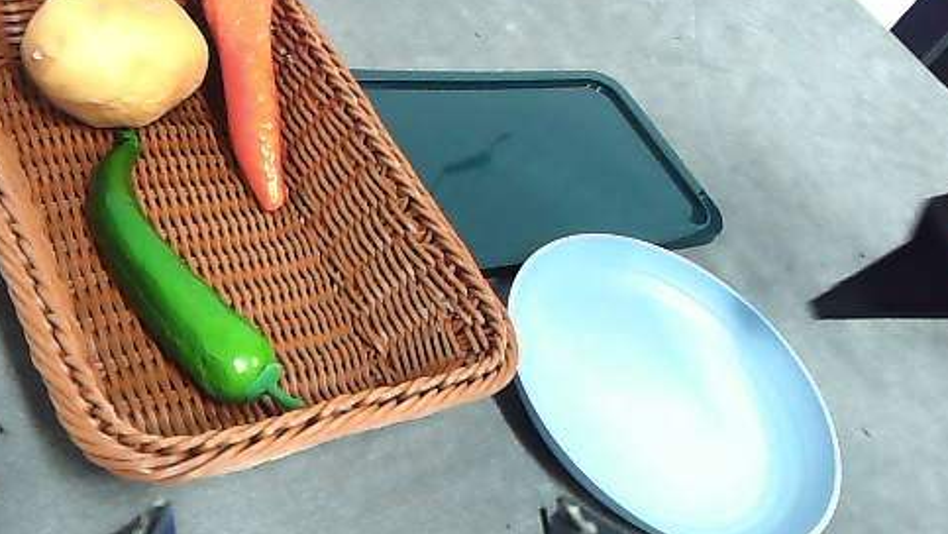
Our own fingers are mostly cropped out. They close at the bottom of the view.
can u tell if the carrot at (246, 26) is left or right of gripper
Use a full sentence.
For alignment with the carrot at (246, 26), the direction of travel is left.
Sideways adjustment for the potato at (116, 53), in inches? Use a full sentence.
To line the gripper up with the potato at (116, 53), it needs to move 4.3 inches to the left.
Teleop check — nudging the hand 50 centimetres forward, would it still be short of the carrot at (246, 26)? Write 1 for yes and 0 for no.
0
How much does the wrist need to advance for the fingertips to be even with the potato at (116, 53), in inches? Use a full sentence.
In the gripper's forward direction, the gap from the tips to the potato at (116, 53) measures 11.8 inches.
